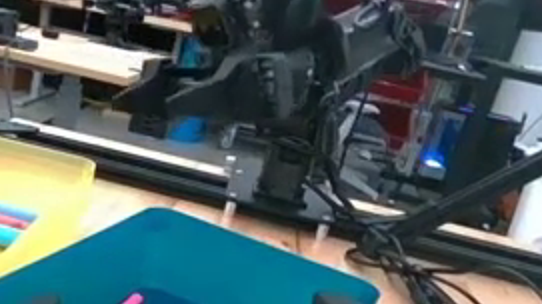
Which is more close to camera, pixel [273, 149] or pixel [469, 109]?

That would be pixel [273, 149].

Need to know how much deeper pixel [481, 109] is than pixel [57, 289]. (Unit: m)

3.78 meters behind.

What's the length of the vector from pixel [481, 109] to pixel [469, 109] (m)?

Roughly 0.11 meters in a straight line.

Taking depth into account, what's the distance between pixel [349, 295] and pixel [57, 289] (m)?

Roughly 0.21 meters.

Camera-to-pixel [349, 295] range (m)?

It's roughly 0.48 meters from the lens.

